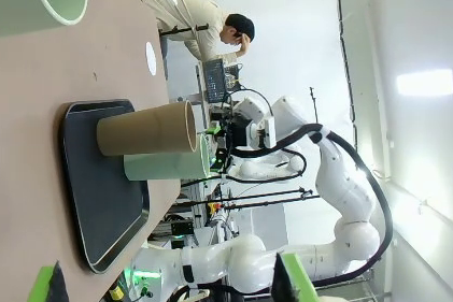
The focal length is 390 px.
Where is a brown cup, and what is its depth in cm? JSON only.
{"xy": [164, 128], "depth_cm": 60.2}
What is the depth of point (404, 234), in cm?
334.1
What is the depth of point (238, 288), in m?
1.00
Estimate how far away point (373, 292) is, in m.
3.79
